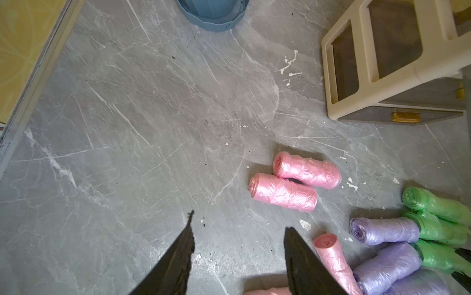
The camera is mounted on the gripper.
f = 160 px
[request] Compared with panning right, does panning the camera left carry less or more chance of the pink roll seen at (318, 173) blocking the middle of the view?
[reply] less
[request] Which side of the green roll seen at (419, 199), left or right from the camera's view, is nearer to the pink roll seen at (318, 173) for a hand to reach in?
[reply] left
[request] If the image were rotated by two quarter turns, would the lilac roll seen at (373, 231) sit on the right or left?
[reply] left
